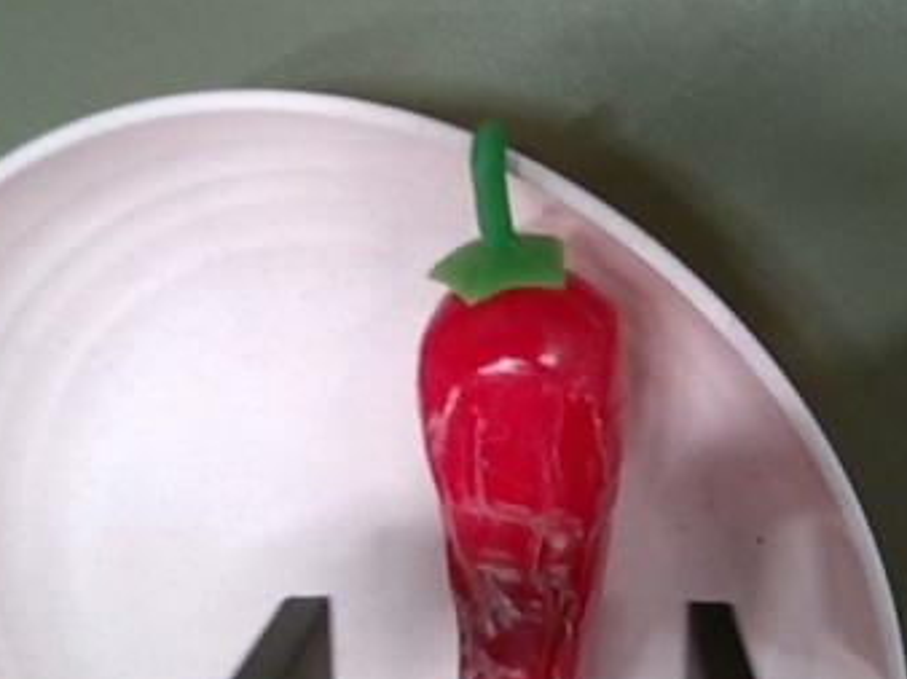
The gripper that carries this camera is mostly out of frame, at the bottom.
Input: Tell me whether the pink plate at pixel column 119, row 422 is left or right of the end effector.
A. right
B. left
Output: B
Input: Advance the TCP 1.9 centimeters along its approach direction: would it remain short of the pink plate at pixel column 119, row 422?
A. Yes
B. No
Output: A
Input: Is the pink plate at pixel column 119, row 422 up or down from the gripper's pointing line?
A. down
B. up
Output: B
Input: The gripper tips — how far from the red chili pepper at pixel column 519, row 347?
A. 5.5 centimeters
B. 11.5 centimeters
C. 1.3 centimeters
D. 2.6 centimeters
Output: A
